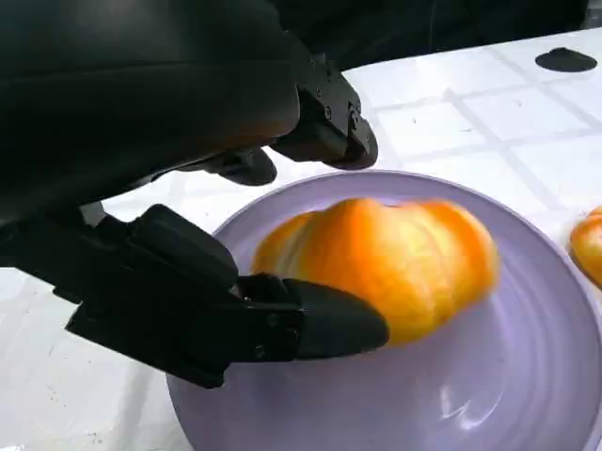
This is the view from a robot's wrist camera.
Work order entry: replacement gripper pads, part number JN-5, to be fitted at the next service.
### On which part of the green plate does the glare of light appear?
The plate is purple, not green; the glare is near its lower right.

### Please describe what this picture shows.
A black robotic gripper reaches over a purple plate holding an orange-brown item resembling a bread roll, set on a white surface with a grid pattern, with a similar item partly visible at the right edge.

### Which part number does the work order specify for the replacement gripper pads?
The work order specifies part number JN-5.

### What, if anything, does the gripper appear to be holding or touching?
Apparently the orange-brown, bread-like item.

### For my depth test, please say which of point 264,373 and point 586,104 is the farther object.
point 586,104

